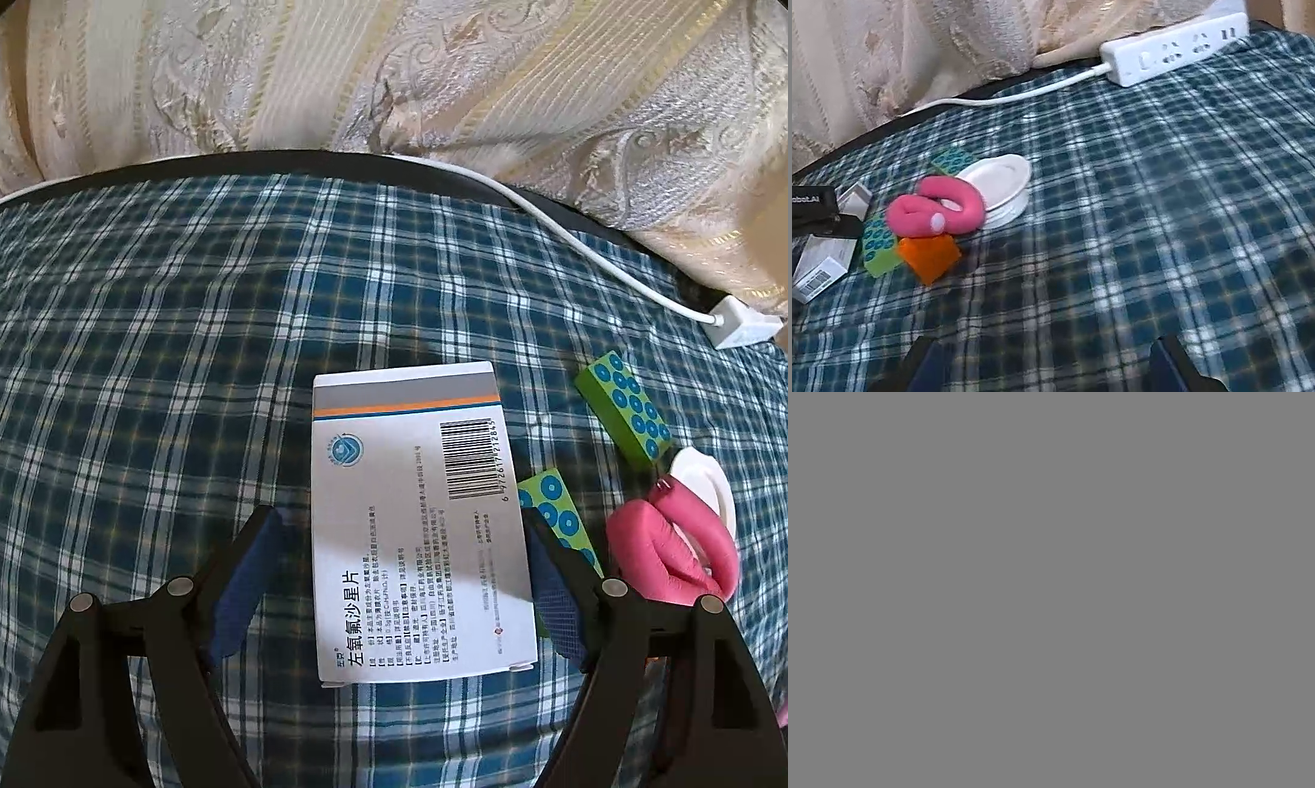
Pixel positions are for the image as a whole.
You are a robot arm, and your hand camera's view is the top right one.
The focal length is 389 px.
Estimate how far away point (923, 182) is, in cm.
26.5
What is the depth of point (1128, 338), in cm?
17.3
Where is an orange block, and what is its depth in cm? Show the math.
Pixel: (928, 256)
Edge pixels: (909, 267), (947, 234)
Size in the image = sqrt((947 - 909)^2 + (267 - 234)^2) = 50 px
Physical size ≈ 3.2 cm
Distance = focal length * physical size / size in the image = 389 * 3.2 / 50 = 24.9 cm
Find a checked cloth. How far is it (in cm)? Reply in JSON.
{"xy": [1110, 301], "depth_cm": 19.0}
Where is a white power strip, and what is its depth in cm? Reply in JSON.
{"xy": [1173, 49], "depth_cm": 35.1}
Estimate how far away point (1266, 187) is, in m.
0.209
